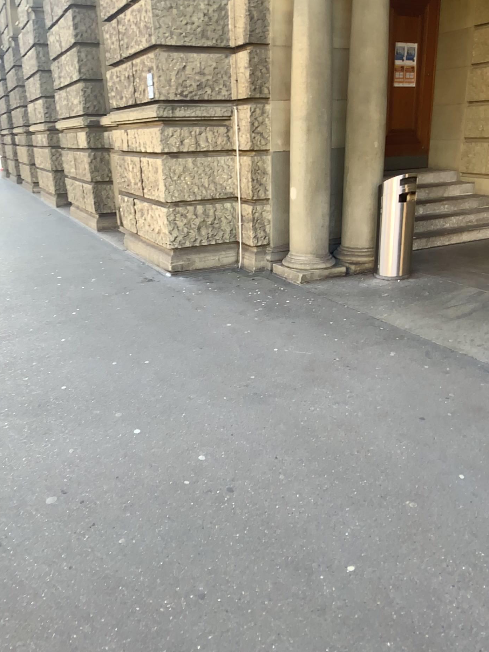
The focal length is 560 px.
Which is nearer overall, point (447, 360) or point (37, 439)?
point (37, 439)

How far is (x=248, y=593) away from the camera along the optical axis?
76.2 inches

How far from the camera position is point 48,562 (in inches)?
81.8

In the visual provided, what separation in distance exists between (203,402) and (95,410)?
0.63 metres

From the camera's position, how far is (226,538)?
7.21 ft

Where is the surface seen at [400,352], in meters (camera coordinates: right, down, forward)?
(1.10, 0.18, 3.91)

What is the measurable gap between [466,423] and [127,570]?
1909 mm

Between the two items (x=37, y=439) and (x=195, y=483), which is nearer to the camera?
(x=195, y=483)

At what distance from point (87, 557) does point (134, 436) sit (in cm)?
89

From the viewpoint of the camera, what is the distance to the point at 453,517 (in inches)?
90.1

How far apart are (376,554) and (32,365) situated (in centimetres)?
271

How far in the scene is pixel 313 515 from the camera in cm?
232

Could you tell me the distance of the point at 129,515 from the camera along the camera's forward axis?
2.34 m

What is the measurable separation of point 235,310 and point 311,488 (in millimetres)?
2612

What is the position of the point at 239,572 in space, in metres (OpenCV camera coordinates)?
(-0.02, 0.90, 2.03)

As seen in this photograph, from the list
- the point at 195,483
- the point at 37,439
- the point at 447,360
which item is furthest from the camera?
the point at 447,360

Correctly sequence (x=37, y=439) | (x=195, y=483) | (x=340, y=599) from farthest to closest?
1. (x=37, y=439)
2. (x=195, y=483)
3. (x=340, y=599)

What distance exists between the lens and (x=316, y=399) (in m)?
3.31

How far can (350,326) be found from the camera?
4431 mm

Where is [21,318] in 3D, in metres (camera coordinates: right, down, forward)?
(-1.92, -0.07, 4.77)

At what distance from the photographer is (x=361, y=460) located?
2697 mm

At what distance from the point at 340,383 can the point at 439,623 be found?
178 cm
